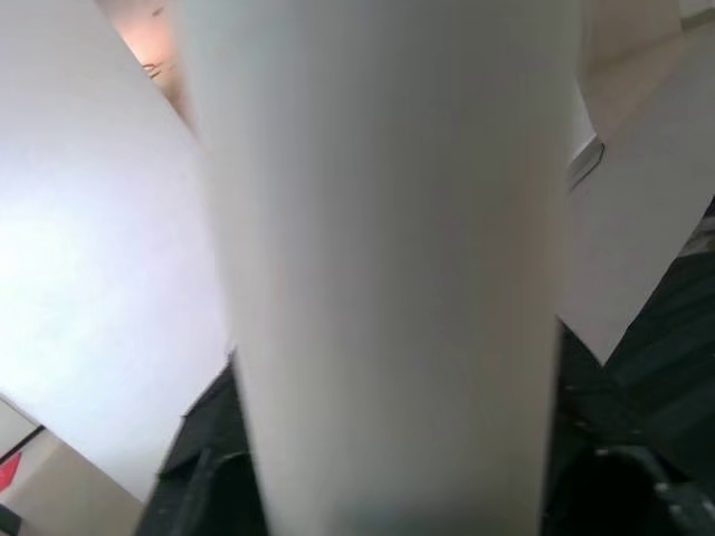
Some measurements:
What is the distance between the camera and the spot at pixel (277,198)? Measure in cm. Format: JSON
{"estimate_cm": 6.1}

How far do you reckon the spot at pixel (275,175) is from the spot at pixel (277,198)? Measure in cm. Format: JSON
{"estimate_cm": 0.3}

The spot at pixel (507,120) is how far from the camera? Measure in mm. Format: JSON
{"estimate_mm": 57}

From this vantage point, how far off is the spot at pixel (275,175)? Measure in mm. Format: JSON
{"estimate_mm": 60}

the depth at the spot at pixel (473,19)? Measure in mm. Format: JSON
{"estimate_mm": 54}

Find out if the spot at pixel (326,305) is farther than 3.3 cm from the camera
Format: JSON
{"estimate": true}

